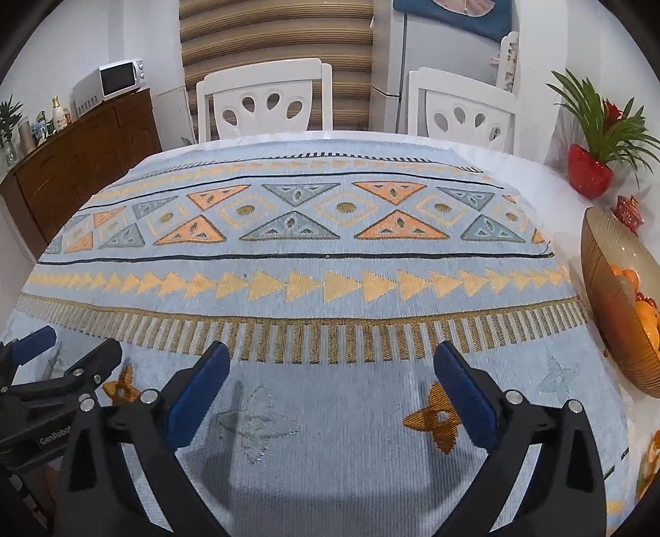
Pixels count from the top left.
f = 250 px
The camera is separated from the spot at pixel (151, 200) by 0.270 m.
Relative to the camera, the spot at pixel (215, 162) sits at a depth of 0.329 m.
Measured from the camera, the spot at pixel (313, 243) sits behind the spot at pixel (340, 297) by 0.037 m.
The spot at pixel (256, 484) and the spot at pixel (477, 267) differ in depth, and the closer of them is the spot at pixel (256, 484).
